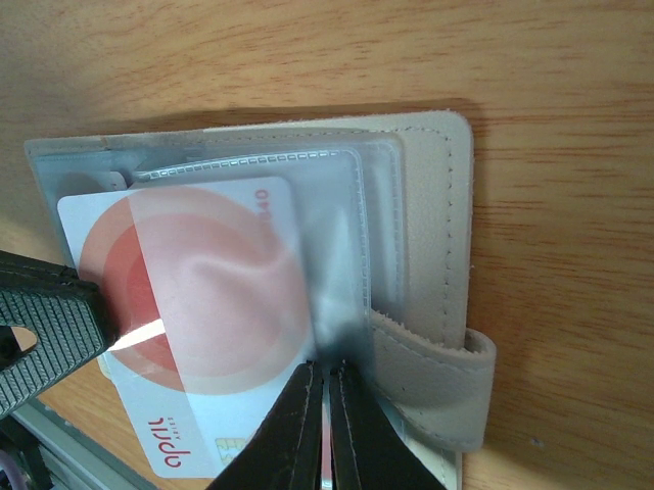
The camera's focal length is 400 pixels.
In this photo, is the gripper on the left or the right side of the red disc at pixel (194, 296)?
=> right
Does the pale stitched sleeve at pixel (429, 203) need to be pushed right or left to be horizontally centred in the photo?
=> left
